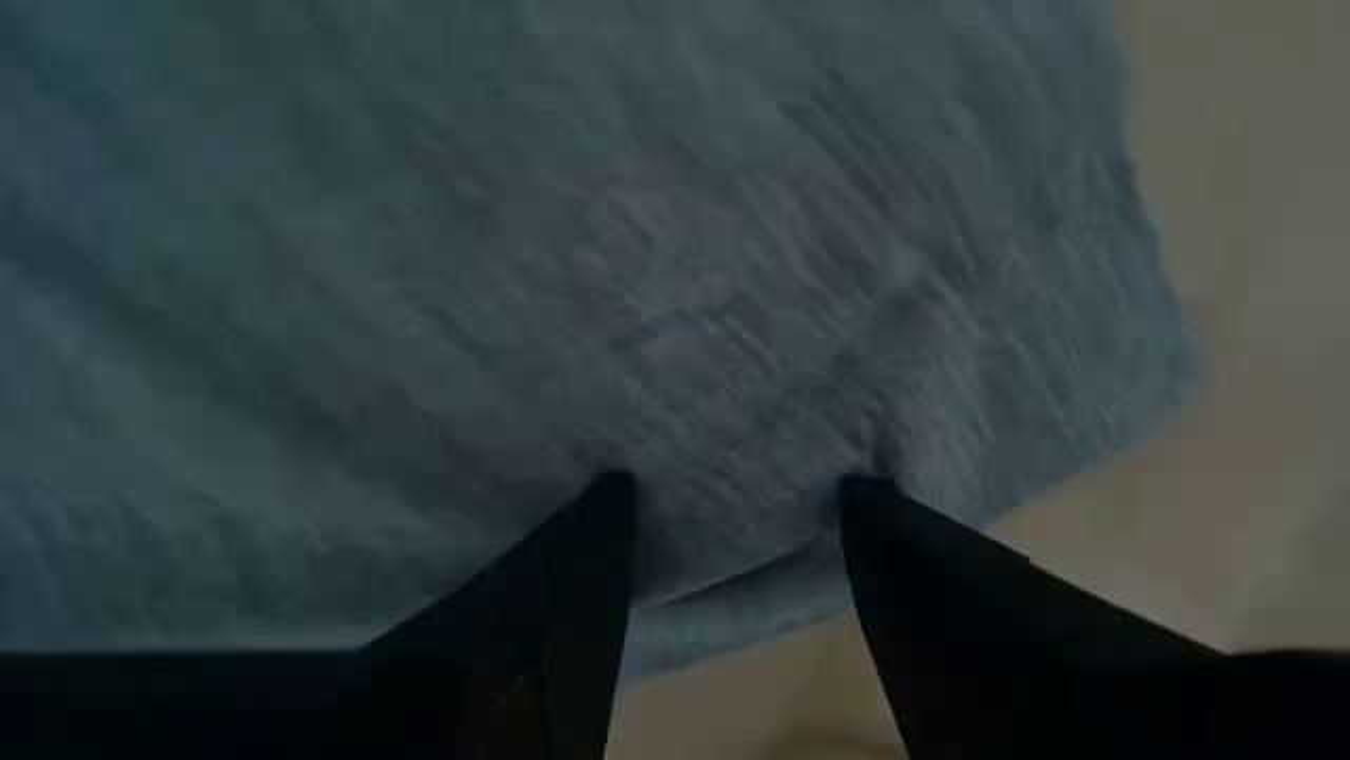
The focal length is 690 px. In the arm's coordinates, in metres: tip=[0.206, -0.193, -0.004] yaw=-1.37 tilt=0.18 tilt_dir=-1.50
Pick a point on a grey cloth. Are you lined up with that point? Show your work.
Grey cloth: at (448, 252)
Spot straight below the gripper: (741, 502)
Error right in the picture ≈ -0.042 m
Error up in the picture ≈ 0.041 m
Picture right, in the arm's axes = (cos(yaw), sin(yaw)) = (cos(-1.37), sin(-1.37)) = (0.199, -0.980)
Picture up, in the arm's axes = (-sin(yaw), cos(yaw)) = (0.980, 0.199)
Move = error right × picture right + error up × picture up = -0.042 × (0.199, -0.980) + 0.041 × (0.980, 0.199) = (0.032, 0.049) m
New position = tip + move = (0.206, -0.193) + (0.032, 0.049) = (0.238, -0.144) m
Distance to move = √(0.032² + 0.049²) = 0.059 m
Lined up (within 0.02 m)? 0.059 ≥ 0.02, so no
